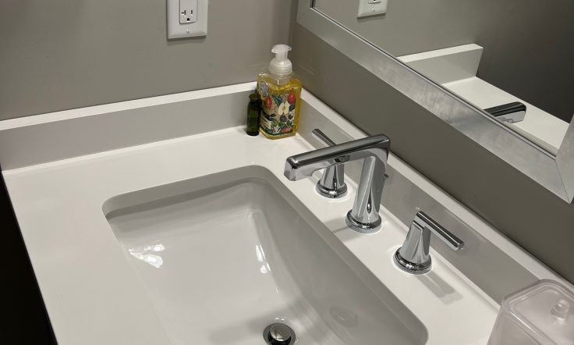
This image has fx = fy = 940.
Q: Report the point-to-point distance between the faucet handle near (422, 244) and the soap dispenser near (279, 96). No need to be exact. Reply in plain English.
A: roughly 0.4 meters
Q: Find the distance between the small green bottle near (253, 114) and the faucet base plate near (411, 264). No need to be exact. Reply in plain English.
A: I'd say 0.4 meters.
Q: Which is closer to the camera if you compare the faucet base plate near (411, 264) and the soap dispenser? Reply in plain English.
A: The nearer one is the faucet base plate.
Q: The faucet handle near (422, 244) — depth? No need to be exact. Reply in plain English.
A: The camera is 1.4 meters from the faucet handle near (422, 244).
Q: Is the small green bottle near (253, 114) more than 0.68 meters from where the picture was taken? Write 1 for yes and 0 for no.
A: 1
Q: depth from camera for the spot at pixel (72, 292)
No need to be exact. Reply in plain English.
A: Approximately 1.3 meters.
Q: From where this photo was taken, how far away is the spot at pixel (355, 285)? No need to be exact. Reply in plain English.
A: I'd estimate 1.4 meters.
